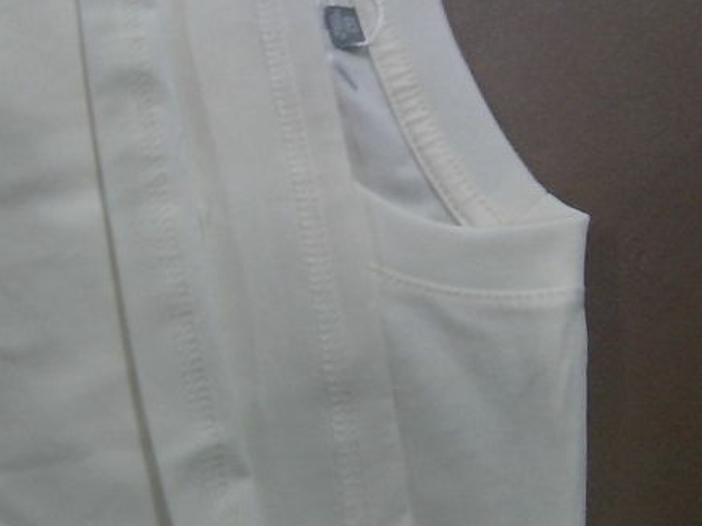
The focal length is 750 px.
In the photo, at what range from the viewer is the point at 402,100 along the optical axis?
241 millimetres

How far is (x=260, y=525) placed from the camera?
21.8 cm

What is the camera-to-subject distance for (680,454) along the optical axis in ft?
0.74

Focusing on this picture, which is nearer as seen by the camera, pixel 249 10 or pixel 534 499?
pixel 534 499

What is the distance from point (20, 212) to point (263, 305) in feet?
0.27

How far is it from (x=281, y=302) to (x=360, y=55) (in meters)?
0.09

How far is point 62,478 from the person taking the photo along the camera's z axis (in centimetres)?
21.9

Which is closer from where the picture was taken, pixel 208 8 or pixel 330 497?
pixel 330 497

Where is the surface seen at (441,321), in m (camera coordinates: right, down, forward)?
(0.027, 0.018, 0.228)

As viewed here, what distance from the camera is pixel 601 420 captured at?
227 millimetres

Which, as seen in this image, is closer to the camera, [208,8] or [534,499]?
[534,499]

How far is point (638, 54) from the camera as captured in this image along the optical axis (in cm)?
24.5

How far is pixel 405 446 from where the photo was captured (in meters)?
0.22

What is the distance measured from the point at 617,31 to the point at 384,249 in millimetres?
106

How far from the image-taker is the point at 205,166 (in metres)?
0.23

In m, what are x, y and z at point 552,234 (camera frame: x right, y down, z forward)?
(0.062, -0.009, 0.233)

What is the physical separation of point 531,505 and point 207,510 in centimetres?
9.3

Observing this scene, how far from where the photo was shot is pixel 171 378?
0.23m

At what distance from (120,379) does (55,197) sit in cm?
6.1

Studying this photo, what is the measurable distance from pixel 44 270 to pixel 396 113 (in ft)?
0.40

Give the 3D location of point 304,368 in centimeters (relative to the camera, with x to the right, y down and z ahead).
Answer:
(-1.4, 3.2, 22.5)
